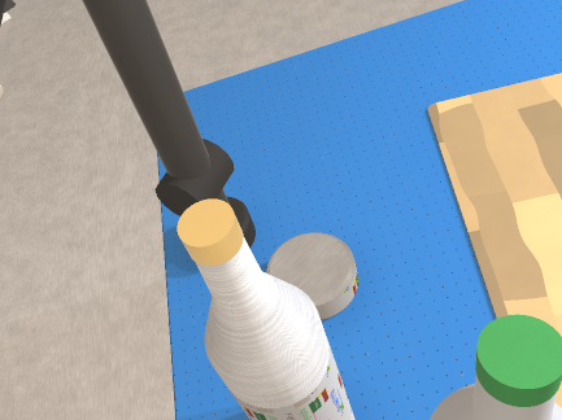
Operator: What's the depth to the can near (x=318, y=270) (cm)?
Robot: roughly 60.0 centimeters
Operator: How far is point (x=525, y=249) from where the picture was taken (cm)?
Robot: roughly 60.6 centimeters
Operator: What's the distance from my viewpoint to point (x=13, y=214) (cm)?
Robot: roughly 215.7 centimeters
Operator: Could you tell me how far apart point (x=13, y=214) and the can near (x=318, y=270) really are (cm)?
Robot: roughly 184.4 centimeters
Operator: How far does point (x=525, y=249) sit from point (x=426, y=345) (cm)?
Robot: roughly 13.1 centimeters
